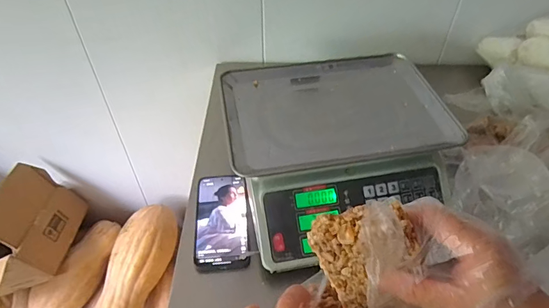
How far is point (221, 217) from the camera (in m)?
0.59
